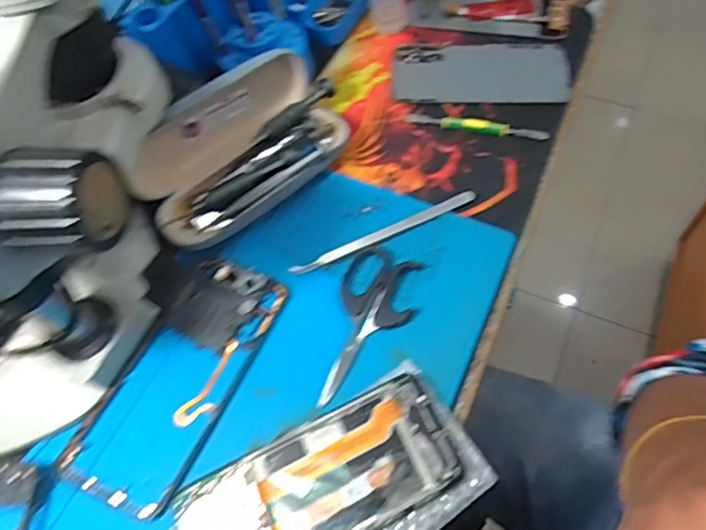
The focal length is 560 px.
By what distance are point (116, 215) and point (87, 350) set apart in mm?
130

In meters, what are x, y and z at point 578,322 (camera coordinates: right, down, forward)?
(0.459, 0.118, 1.093)

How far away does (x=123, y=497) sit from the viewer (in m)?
0.36

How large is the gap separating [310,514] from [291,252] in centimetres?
17.8

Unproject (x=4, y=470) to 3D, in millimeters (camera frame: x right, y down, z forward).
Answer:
(-207, 122, 369)

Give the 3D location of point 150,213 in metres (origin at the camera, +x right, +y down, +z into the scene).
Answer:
(-0.154, -0.040, 0.446)

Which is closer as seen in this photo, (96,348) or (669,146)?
(96,348)

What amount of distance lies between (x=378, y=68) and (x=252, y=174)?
0.17 meters

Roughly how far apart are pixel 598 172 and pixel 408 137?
1.27 metres

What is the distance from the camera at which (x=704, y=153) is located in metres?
1.38

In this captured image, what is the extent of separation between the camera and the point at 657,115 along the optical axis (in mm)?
1338

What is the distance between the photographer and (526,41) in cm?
50.0

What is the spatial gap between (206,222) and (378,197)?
133 millimetres

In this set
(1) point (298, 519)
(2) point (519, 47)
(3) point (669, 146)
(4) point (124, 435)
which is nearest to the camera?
(1) point (298, 519)

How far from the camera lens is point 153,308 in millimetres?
410

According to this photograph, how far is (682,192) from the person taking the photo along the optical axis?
1.50 m

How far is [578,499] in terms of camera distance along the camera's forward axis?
0.46 metres

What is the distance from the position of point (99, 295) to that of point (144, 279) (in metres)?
0.03

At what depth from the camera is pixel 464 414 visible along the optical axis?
36.3 centimetres

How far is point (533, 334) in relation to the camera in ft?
3.59

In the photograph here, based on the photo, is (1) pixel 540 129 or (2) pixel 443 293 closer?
(2) pixel 443 293

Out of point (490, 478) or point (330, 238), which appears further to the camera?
point (330, 238)

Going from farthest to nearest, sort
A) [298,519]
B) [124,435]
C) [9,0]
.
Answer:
[124,435]
[298,519]
[9,0]
